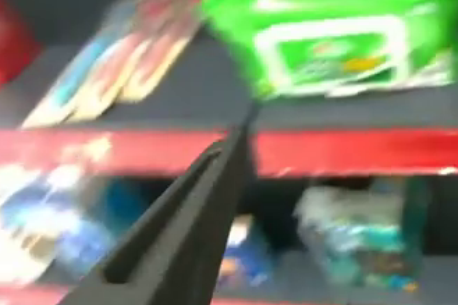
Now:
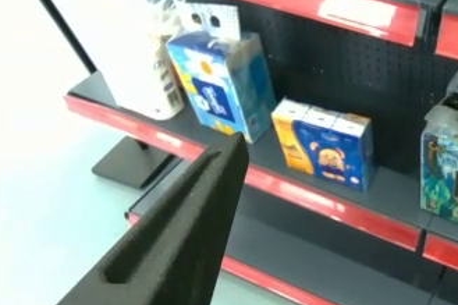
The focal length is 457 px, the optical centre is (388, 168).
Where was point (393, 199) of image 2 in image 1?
[306, 283]
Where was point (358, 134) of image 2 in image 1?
[240, 240]
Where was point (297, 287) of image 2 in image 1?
out of view
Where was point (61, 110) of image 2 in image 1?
out of view
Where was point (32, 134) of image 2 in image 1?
out of view
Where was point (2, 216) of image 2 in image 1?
out of view
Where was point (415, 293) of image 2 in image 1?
out of view
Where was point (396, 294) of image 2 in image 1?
out of view
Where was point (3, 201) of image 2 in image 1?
out of view
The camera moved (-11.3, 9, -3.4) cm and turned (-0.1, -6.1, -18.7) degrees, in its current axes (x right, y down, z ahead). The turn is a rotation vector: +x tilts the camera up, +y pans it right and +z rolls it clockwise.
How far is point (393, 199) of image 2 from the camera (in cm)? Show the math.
Match in image 1: (306, 283)
Lens distortion: small
Without the rotation = (306, 283) rotated by (0.1, 6.1, 18.7) degrees = (323, 256)
Shift in x = 323 - 393 = -70 px
Pixels from centre = 323 - 388 = -65 px
Depth = (focal length * move right - pixels from centre * move ahead) / shift = (457 * (-11.3) - (-65) * (-3.4)) / (-70) = (-5164.1 - 221) / (-70) = -5385.1 / (-70) = 76.9 cm
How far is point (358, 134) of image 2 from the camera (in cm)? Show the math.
Match in image 1: (240, 240)
Lens distortion: small
Without the rotation = (240, 240) rotated by (0.1, 6.1, 18.7) degrees = (277, 195)
Shift in x = 277 - 358 = -81 px
Pixels from centre = 277 - 388 = -111 px
Depth = (focal length * move right - pixels from centre * move ahead) / shift = (457 * (-11.3) - (-111) * (-3.4)) / (-81) = (-5164.1 - 377.4) / (-81) = -5541.5 / (-81) = 68.4 cm
